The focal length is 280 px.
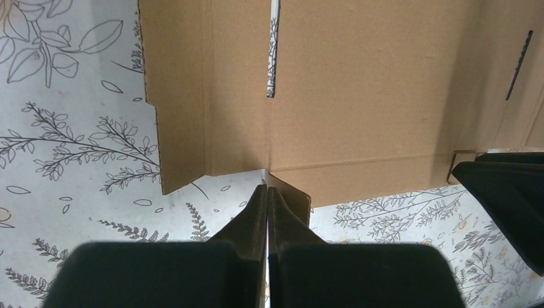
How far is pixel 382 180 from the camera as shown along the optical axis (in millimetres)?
195

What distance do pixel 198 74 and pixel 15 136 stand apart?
0.081 metres

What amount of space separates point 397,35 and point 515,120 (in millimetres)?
148

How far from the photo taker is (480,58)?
0.621 feet

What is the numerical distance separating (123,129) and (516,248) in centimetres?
23.6

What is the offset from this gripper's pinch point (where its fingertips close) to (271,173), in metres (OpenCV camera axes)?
(0.001, -0.009, 0.013)

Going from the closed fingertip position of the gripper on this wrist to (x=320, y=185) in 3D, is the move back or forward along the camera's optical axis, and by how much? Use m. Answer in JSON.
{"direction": "forward", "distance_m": 0.028}

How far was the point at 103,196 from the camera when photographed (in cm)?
13.6

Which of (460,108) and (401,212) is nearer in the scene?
(460,108)

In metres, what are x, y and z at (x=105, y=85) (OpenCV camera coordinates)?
(-0.074, -0.032, 0.120)

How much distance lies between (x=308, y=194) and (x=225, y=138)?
0.065m

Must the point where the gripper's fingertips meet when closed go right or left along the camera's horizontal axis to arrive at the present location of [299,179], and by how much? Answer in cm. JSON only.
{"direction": "right", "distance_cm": 1.8}

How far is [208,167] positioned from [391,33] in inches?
5.10

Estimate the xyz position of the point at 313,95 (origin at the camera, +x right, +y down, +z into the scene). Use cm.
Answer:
(2.2, -3.5, 15.5)

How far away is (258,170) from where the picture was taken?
0.159 m

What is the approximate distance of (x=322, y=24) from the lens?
5.64 inches

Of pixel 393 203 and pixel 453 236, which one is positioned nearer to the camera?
pixel 393 203

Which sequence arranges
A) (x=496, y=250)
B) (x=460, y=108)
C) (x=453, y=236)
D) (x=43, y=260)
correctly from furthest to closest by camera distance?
(x=496, y=250) > (x=453, y=236) > (x=460, y=108) > (x=43, y=260)

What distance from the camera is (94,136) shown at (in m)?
0.125

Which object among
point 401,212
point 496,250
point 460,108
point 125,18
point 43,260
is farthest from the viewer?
point 496,250

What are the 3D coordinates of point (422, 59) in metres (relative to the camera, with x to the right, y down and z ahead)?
(0.094, -0.061, 0.173)

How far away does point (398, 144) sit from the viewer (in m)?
0.189

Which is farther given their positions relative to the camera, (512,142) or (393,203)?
(512,142)

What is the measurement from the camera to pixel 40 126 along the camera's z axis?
117 mm

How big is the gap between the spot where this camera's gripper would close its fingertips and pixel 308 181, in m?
0.034

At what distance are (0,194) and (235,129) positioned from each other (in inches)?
4.25

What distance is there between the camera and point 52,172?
125 millimetres
